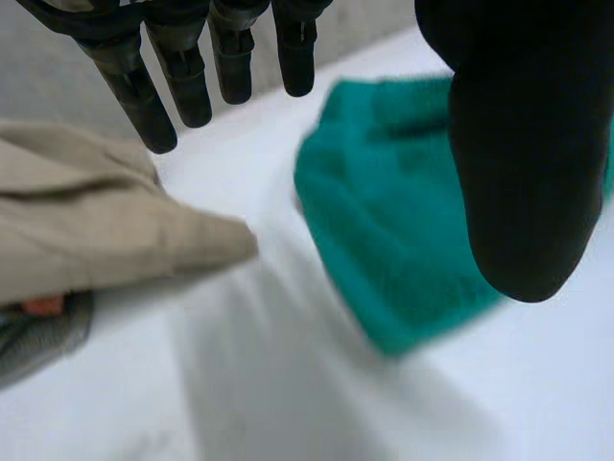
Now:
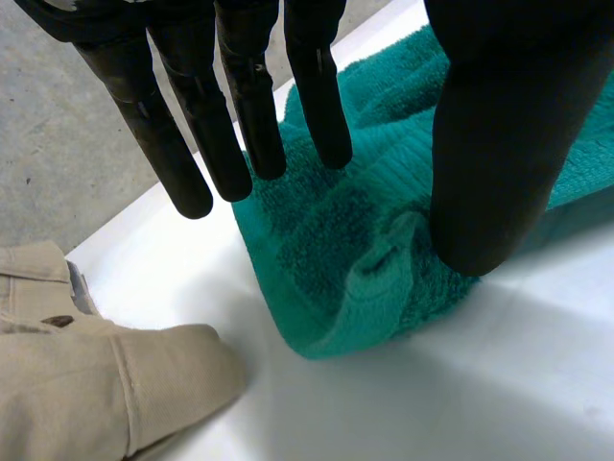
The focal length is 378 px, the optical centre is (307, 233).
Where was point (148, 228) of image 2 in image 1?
[210, 152]
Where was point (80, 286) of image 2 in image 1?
[159, 180]
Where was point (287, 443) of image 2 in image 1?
[271, 279]
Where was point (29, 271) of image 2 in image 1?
[132, 161]
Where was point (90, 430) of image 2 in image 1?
[191, 245]
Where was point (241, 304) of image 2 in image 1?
[265, 218]
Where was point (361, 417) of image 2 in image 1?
[307, 276]
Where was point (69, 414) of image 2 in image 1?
[184, 235]
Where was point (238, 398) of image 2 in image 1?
[253, 258]
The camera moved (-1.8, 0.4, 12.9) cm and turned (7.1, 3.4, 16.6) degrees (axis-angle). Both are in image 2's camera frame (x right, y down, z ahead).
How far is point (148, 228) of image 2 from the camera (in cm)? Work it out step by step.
Match in image 1: (210, 152)
Lens distortion: small
With the camera's turn undone = (210, 152) rotated by (-7.1, -3.4, -16.6) degrees = (175, 233)
Parallax in x = 175 − 148 = 27 px
Pixels from centre = 175 − 307 = -132 px
Depth = (focal length × move right − pixels from centre × move ahead) / parallax = (378 × (-1.8) − (-132) × 12.9) / 27 = (-680.4 − (-1702.8)) / 27 = 1022.4 / 27 = 37.9 cm
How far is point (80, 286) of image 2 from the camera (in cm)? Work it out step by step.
Match in image 1: (159, 180)
Lens distortion: small
With the camera's turn undone = (159, 180) rotated by (-7.1, -3.4, -16.6) degrees = (131, 274)
Parallax in x = 131 − 80 = 51 px
Pixels from centre = 131 − 307 = -176 px
Depth = (focal length × move right − pixels from centre × move ahead) / parallax = (378 × (-1.8) − (-176) × 12.9) / 51 = (-680.4 − (-2270.4)) / 51 = 1590 / 51 = 31.2 cm
